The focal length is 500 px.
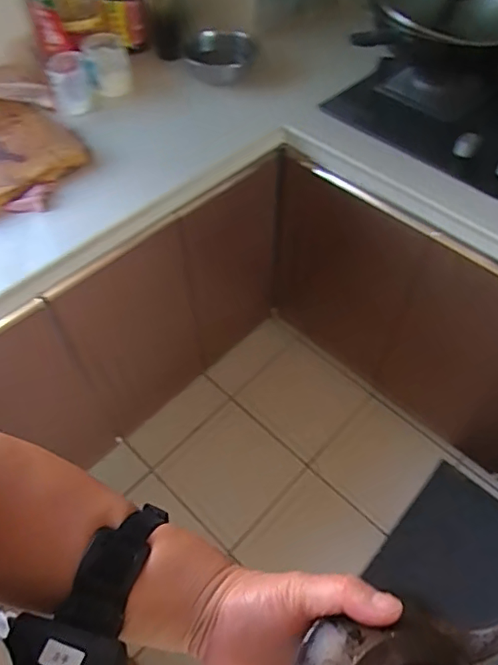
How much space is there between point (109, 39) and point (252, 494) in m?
1.150

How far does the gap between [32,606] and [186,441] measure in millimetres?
1125

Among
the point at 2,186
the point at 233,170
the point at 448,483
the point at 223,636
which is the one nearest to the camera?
the point at 223,636

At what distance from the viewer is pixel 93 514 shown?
12.88 inches

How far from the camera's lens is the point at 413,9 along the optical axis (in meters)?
0.974

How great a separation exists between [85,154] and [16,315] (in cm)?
32.1

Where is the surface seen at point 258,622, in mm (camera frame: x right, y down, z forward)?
(6, 168, 294)

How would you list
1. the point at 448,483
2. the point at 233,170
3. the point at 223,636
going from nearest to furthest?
1. the point at 223,636
2. the point at 233,170
3. the point at 448,483

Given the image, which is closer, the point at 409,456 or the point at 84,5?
the point at 84,5

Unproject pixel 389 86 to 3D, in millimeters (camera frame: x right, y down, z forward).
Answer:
(323, -564, 1107)

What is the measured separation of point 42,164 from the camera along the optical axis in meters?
0.888

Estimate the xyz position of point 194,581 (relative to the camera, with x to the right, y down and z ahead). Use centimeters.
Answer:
(-3.3, 15.3, 31.3)

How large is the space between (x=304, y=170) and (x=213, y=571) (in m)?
0.992

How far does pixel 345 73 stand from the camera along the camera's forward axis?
39.38 inches

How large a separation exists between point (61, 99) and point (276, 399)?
37.01 inches

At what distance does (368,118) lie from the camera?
1.190 meters

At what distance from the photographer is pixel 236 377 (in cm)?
149.8

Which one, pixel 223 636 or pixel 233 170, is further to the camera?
pixel 233 170

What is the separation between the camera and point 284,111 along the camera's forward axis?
1.059m

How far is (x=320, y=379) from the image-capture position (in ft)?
4.916

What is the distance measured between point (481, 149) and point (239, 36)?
0.578 metres

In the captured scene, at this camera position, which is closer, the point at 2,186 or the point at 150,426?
the point at 2,186

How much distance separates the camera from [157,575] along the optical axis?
0.313 m
